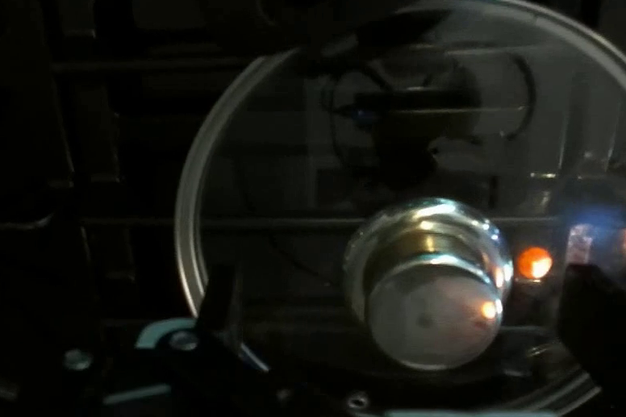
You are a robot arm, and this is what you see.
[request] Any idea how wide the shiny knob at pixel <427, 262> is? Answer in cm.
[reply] 6
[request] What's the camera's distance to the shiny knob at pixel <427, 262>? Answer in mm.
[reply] 183
